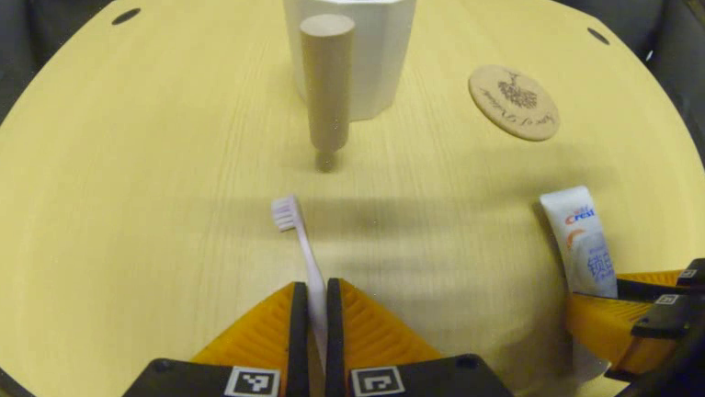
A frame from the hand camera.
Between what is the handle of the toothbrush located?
The handle of the toothbrush is between the two fingers of a gripper.
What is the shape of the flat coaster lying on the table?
The coaster is round.
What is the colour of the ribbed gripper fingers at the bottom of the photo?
The ribbed gripper fingers are orange.
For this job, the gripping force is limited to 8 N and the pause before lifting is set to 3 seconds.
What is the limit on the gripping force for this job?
8 N
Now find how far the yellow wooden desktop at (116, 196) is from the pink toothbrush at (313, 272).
Around 15.9 cm.
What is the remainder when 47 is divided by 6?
The remainder is 5.
